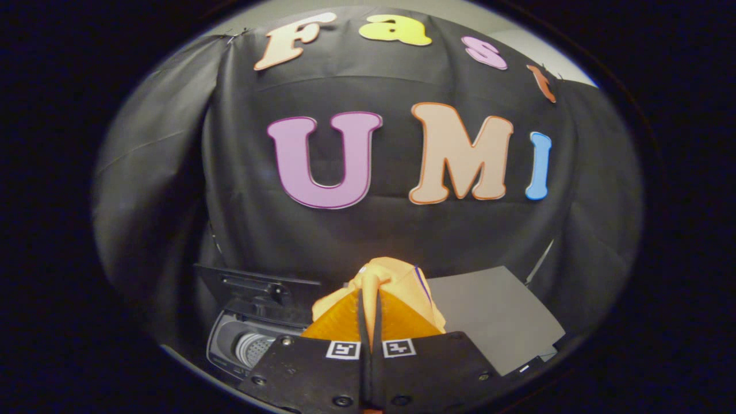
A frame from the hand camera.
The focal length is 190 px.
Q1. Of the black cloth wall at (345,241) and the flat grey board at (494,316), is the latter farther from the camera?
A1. Nope.

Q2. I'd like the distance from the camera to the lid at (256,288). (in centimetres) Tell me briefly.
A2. Measured from the camera, the lid at (256,288) is 31.2 cm away.

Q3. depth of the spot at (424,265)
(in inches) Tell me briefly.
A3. In camera coordinates, the spot at (424,265) has a depth of 23.6 in.

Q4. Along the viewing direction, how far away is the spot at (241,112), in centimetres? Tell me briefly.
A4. The spot at (241,112) sits 36.4 cm from the camera.

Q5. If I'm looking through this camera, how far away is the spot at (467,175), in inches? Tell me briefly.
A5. The distance between the lens and the spot at (467,175) is 18.2 in.

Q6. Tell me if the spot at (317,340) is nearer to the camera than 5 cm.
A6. Nope.

